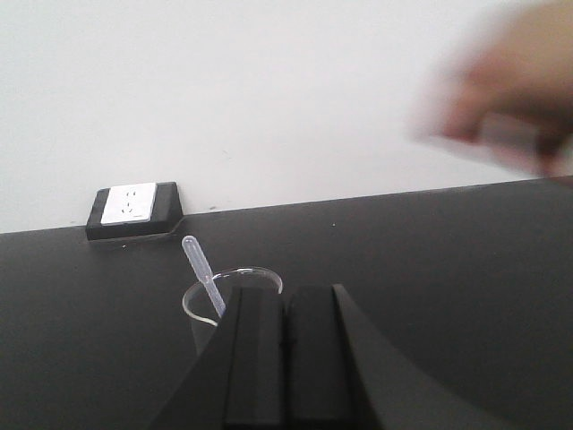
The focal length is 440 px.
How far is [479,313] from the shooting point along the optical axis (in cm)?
43.3

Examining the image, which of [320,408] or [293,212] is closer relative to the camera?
[320,408]

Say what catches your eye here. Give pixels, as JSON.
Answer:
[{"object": "clear plastic pipette", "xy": [201, 269]}, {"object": "small clear glass beaker", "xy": [198, 313]}]

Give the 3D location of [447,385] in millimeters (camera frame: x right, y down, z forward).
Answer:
(123, 142, 342)

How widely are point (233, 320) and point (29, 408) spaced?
0.38 meters

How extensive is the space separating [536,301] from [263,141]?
1.675 ft

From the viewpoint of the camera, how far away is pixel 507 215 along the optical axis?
0.66 meters

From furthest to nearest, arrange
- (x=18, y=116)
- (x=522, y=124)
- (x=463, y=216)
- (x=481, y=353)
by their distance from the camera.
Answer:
(x=18, y=116), (x=463, y=216), (x=481, y=353), (x=522, y=124)

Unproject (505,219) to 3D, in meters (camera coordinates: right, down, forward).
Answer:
(0.319, 0.028, 0.651)

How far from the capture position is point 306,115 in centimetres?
79.2

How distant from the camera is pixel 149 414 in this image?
353 millimetres

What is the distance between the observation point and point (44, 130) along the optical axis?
816mm

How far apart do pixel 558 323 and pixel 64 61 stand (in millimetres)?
818

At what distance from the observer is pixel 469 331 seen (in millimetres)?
408

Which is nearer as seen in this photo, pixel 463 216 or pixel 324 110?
pixel 463 216

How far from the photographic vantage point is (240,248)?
66.1 centimetres

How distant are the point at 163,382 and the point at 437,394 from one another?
36.3 cm

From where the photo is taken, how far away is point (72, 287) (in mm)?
607
